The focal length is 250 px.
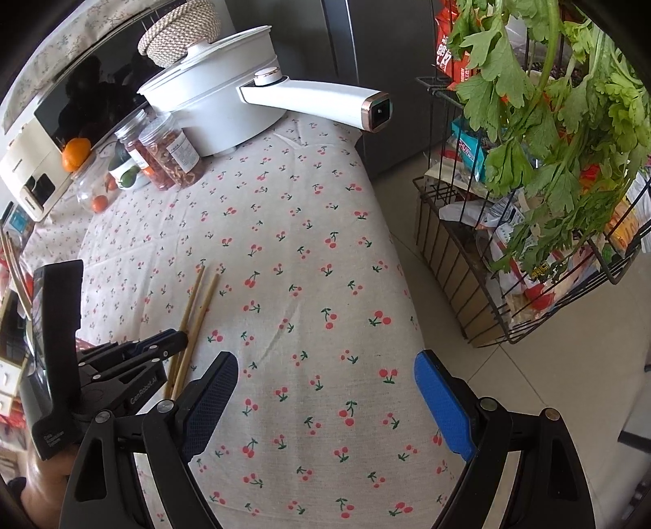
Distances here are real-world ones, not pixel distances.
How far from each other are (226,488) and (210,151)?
0.43 meters

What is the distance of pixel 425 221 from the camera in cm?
41.6

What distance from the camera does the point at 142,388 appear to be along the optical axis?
11.2 centimetres

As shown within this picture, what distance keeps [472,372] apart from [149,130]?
70.0cm

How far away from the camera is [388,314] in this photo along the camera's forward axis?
7.65 inches

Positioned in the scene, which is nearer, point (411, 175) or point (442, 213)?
point (442, 213)

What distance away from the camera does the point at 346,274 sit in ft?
0.71

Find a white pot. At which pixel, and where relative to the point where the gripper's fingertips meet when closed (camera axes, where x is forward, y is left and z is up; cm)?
[212,110], offset (12.7, 16.1, 28.0)

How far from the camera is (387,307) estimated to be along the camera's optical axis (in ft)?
0.65

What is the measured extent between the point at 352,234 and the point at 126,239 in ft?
1.19

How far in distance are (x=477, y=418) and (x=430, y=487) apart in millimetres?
125

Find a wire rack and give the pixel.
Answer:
[488,285]

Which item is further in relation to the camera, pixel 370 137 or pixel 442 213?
pixel 370 137

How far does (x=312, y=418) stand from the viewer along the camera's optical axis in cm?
16.9

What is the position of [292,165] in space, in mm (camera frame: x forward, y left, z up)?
(298, 46, 158)

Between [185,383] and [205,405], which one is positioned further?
[185,383]

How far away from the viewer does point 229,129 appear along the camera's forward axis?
297 mm

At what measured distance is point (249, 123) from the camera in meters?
0.30

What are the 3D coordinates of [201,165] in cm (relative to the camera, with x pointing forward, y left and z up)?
(32.3, 19.8, 19.0)

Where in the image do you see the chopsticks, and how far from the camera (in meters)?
(202,315), 0.226 meters
